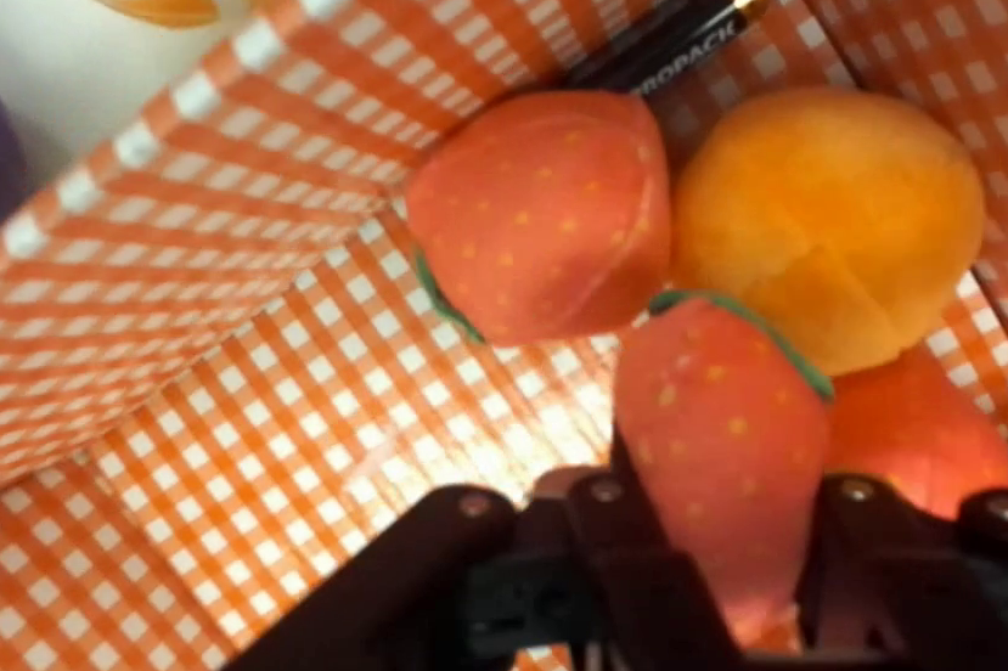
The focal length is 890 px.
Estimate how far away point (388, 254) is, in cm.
21.3
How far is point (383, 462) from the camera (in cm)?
22.9
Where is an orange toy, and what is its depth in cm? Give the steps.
Pixel: (829, 192)
Edge pixels: (706, 140), (953, 291)
Size in pixels = sqrt((953 - 706)^2 + (291 - 140)^2) = 289 px
Actual size: about 5.3 cm
Depth = focal length * actual size / size in pixels = 890 * 5.3 / 289 = 16.3 cm
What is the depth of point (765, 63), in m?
0.196
